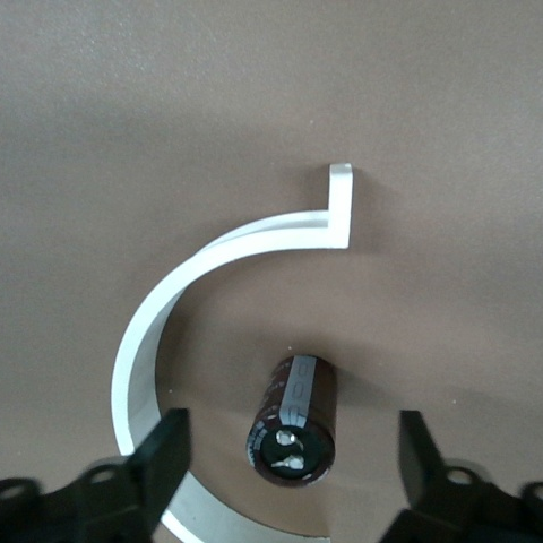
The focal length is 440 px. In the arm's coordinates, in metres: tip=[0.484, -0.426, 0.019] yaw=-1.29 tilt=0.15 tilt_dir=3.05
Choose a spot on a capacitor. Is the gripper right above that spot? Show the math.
Capacitor: at (295, 421)
Going straight down, the gripper lands at: (294, 442)
Gap right in the image ≈ 0.004 m
Gap up in the image ≈ 0.020 m
Image right, in the arm's axes = (cos(yaw), sin(yaw)) = (cos(-1.29), sin(-1.29)) = (0.277, -0.961)
Image up, in the arm's axes = (-sin(yaw), cos(yaw)) = (0.961, 0.277)
Move = gap right × image right + gap up × image up = 0.004 × (0.277, -0.961) + 0.020 × (0.961, 0.277) = (0.020, 0.002) m
Target = tip + move = (0.484, -0.426) + (0.020, 0.002) = (0.504, -0.424) m
Length of the move = √(0.020² + 0.002²) = 0.02010 m
Lined up (within 0.02 m)? 0.02010 ≥ 0.02, so no
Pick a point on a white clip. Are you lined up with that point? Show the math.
White clip: at (174, 295)
Going straight down, the gripper lands at: (294, 442)
Gap right in the image ≈ -0.041 m
Gap up in the image ≈ 0.057 m
Image right, in the arm's axes = (cos(yaw), sin(yaw)) = (cos(-1.29), sin(-1.29)) = (0.277, -0.961)
Image up, in the arm's axes = (-sin(yaw), cos(yaw)) = (0.961, 0.277)
Move = gap right × image right + gap up × image up = -0.041 × (0.277, -0.961) + 0.057 × (0.961, 0.277) = (0.043, 0.055) m
Target = tip + move = (0.484, -0.426) + (0.043, 0.055) = (0.527, -0.371) m
Length of the move = √(0.043² + 0.055²) = 0.070 m
Lined up (within 0.02 m)? 0.070 ≥ 0.02, so no
